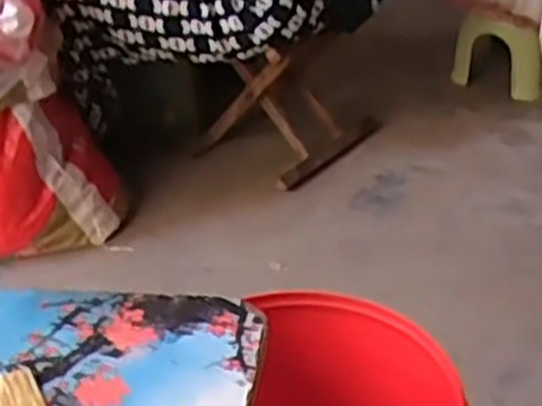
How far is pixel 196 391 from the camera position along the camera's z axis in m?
0.522

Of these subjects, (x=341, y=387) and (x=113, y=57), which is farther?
(x=113, y=57)

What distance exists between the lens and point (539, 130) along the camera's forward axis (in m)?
1.644

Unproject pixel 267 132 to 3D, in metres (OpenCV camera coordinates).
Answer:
(-0.005, -0.136, 1.654)

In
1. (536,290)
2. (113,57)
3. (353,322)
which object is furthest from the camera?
(113,57)

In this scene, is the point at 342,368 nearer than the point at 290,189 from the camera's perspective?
Yes

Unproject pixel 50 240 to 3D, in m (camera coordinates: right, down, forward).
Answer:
(-0.347, 0.059, 1.398)

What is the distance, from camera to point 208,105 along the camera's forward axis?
1.582 meters

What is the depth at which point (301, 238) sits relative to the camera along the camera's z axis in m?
1.426

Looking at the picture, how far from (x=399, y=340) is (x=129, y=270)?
700 mm

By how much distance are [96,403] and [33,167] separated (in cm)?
87.0

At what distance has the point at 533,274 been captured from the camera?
4.258 feet

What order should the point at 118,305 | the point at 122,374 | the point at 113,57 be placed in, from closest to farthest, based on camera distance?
the point at 122,374
the point at 118,305
the point at 113,57

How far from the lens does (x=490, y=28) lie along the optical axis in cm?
163.9

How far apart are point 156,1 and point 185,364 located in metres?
0.919

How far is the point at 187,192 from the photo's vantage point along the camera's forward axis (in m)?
1.507

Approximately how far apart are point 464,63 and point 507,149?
280mm

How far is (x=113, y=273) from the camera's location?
4.616 feet

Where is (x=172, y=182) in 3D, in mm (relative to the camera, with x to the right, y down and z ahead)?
(-169, -36, 1501)

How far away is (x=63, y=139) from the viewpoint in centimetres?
138.6

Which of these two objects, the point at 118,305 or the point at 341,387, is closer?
the point at 118,305

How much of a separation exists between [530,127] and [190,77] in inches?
26.84

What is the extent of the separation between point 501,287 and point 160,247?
0.552 meters
